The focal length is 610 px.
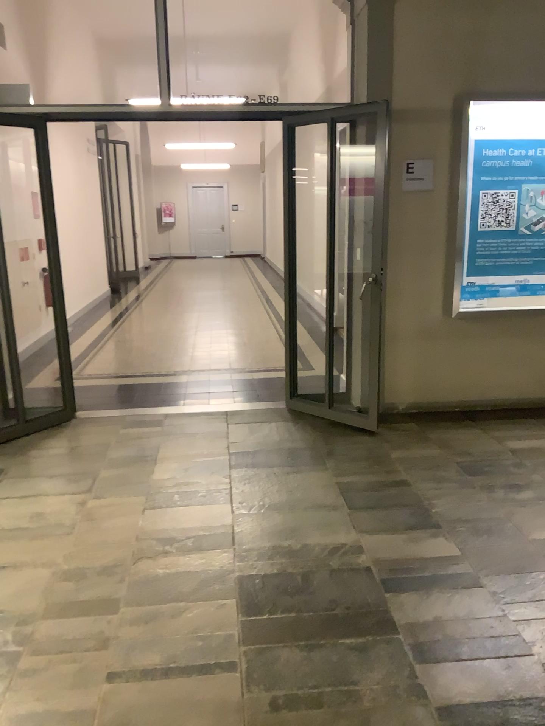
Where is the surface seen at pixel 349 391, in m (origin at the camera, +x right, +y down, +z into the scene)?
(0.55, 0.26, 4.29)

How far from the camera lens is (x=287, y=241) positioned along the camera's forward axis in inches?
170

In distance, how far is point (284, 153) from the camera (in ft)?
13.6

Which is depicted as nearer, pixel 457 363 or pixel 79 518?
pixel 79 518

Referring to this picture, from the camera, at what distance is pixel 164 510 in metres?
3.10

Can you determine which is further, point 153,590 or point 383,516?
point 383,516

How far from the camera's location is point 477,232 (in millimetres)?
4277

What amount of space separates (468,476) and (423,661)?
1.59 meters

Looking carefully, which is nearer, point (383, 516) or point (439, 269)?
point (383, 516)

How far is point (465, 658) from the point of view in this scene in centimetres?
208

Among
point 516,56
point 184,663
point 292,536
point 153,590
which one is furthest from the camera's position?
point 516,56

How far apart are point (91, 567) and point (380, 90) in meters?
3.33

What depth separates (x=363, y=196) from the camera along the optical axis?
3.82 metres

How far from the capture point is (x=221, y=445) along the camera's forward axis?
12.9ft

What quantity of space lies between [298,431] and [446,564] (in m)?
1.70

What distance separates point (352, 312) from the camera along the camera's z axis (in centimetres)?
398

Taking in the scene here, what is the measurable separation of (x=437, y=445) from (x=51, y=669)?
2687 mm

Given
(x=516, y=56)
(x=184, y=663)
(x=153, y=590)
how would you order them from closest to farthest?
(x=184, y=663) < (x=153, y=590) < (x=516, y=56)

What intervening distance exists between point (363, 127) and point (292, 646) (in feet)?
9.67

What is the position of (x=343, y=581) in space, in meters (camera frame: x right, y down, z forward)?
(0.30, 0.93, 2.50)

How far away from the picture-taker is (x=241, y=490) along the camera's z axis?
331cm

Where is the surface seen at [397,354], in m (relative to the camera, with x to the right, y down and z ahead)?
(0.93, 0.00, 4.48)

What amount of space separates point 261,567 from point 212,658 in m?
0.57
